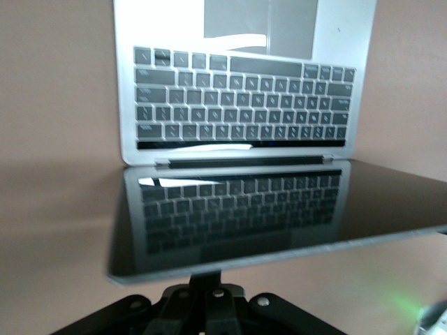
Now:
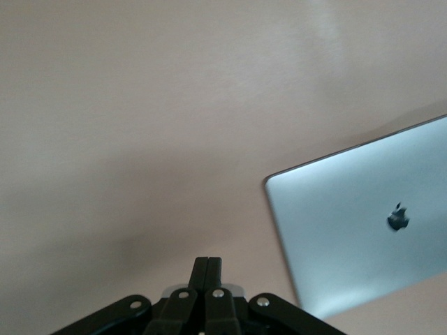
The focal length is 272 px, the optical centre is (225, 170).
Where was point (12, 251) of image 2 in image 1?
out of view
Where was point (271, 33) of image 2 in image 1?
out of view
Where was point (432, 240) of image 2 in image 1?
[291, 120]
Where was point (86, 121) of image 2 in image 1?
out of view
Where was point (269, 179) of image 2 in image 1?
out of view
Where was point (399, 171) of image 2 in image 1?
[278, 19]
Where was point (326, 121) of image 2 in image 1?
out of view
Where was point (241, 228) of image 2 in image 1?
out of view
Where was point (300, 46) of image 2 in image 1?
out of view
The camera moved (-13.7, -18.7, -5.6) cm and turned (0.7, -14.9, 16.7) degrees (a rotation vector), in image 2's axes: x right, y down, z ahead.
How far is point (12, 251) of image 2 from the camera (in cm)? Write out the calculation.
Match in image 1: out of view, so can't triangulate
Depth by eye ≈ 30.1 cm
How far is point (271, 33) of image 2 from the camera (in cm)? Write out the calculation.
Match in image 1: out of view, so can't triangulate
Depth by eye ≈ 29.7 cm
